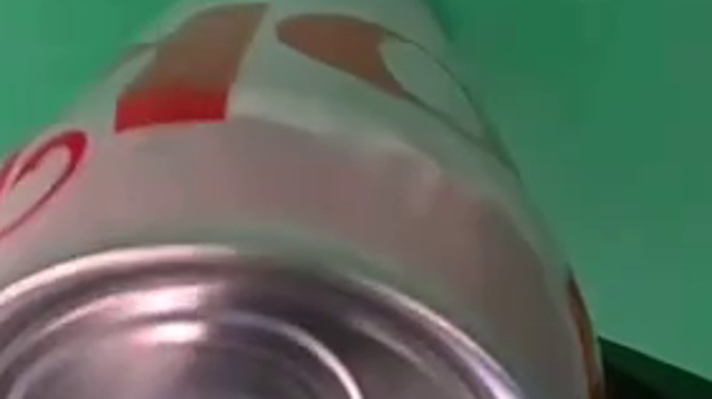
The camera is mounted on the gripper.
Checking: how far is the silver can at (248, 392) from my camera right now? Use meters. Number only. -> 0.069
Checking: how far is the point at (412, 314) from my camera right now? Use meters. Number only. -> 0.067
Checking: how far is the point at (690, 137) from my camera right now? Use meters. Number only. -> 0.184
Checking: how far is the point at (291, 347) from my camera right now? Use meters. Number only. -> 0.068
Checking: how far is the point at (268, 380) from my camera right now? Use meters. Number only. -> 0.069
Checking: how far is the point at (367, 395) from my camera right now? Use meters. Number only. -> 0.070
